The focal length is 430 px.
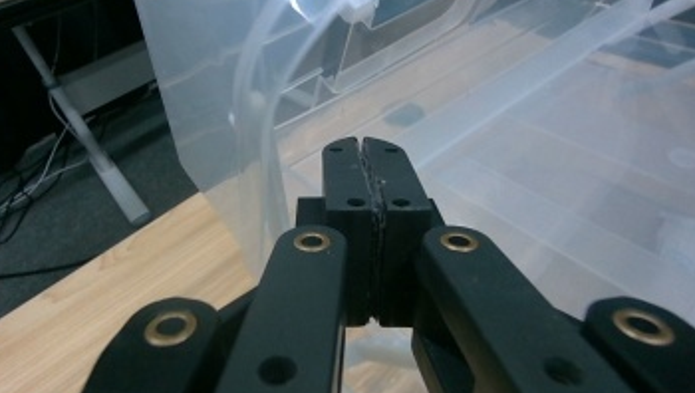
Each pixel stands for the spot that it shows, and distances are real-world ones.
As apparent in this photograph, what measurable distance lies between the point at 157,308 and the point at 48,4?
3.383 ft

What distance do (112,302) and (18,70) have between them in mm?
1708

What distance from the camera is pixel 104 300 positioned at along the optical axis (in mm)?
366

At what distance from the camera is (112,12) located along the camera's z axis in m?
1.64

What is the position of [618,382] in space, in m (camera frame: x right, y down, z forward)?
(0.031, 0.021, 0.051)

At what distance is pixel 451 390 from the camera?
73mm

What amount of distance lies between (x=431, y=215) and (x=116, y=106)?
2.13 m

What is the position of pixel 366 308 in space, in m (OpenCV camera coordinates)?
(0.004, 0.024, 0.093)

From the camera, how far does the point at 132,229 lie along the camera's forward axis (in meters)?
1.38

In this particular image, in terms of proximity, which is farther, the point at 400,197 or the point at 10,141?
the point at 10,141

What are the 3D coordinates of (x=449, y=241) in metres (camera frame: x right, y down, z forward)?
(0.019, 0.008, 0.082)

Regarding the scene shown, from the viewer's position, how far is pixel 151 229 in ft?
1.38

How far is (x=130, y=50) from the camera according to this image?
4.861ft

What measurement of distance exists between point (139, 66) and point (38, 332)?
139.9cm

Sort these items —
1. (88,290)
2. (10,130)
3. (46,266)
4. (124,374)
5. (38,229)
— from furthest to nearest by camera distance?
(10,130) > (38,229) > (46,266) > (88,290) > (124,374)

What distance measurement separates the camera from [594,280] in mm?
305

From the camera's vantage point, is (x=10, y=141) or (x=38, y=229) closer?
(x=38, y=229)

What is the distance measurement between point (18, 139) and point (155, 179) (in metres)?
0.68

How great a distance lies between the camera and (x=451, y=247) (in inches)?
3.10

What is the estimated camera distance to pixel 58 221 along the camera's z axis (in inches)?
56.78

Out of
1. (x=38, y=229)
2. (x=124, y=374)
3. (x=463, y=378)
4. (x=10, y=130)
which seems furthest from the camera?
(x=10, y=130)

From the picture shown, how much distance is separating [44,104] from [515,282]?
2101 millimetres

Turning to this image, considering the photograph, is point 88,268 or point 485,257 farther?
point 88,268
